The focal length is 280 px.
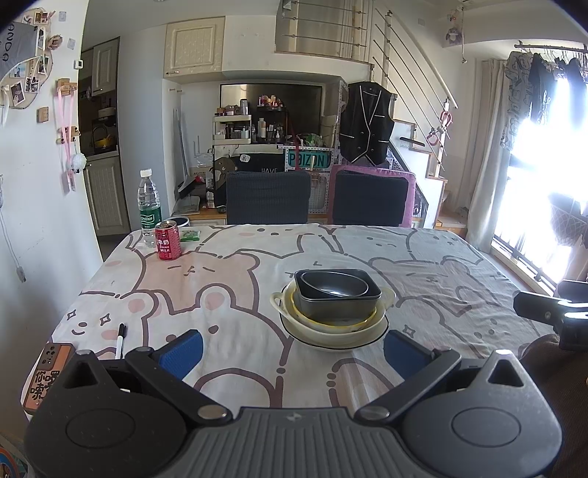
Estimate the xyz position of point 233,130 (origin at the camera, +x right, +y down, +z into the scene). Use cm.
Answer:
(-50.8, -117.5, 208.6)

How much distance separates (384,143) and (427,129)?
20.61 inches

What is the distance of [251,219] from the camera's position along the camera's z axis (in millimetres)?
1241

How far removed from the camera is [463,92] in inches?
88.85

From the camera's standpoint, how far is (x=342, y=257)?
734 millimetres

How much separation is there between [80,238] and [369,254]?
1260 mm

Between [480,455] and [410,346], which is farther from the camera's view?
[410,346]

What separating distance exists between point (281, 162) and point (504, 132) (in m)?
1.974

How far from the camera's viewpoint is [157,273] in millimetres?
619

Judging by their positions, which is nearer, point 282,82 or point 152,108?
point 152,108

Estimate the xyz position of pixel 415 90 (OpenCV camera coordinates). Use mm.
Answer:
(1083, -1577, 1879)

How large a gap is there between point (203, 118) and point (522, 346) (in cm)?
282.3

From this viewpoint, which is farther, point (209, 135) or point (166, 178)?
point (209, 135)

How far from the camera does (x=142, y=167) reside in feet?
6.529

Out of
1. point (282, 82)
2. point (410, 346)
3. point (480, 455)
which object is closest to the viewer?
point (480, 455)

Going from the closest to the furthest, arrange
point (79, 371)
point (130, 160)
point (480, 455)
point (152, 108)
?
point (480, 455)
point (79, 371)
point (152, 108)
point (130, 160)

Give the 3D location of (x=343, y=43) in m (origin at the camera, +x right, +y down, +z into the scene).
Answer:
(0.442, -1.955, 1.763)

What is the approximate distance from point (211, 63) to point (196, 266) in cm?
187.4

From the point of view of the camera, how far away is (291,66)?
1.695 m

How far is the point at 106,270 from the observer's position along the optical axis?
61.3cm

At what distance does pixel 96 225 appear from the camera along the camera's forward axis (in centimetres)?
220.7

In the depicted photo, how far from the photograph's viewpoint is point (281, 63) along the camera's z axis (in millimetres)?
1677

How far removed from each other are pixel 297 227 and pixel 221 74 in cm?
180.6
